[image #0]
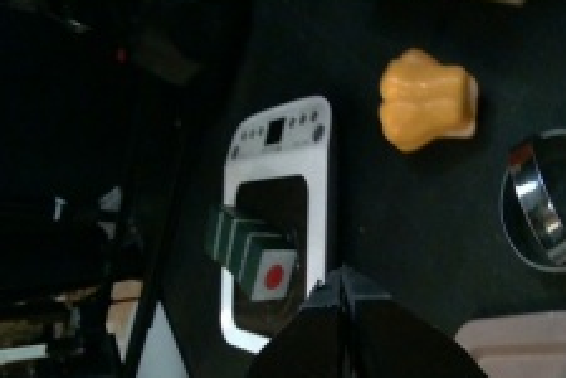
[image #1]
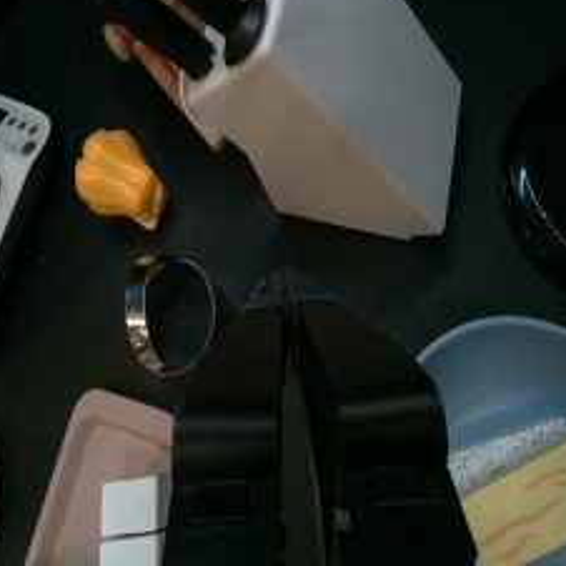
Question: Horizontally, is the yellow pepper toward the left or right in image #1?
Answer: Left.

